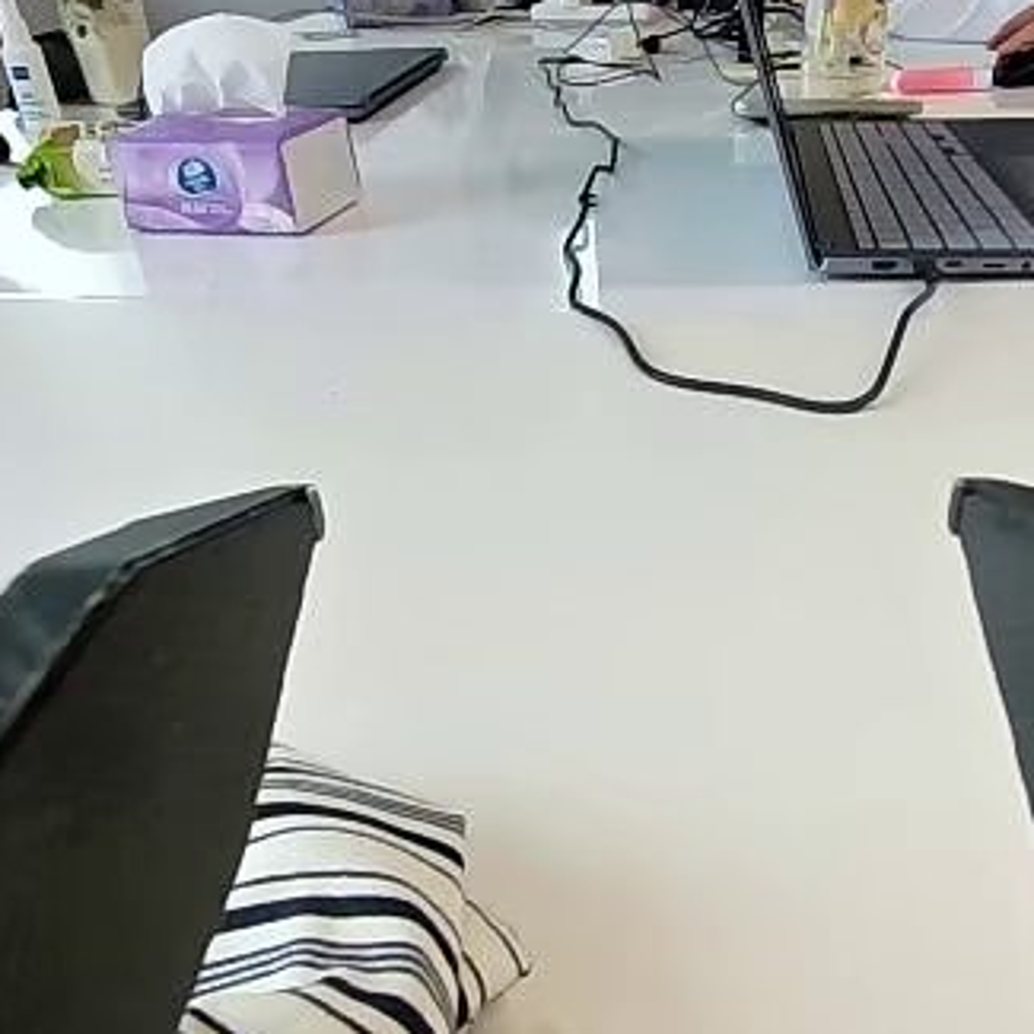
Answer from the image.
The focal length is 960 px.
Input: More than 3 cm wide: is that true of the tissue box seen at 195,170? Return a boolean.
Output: True
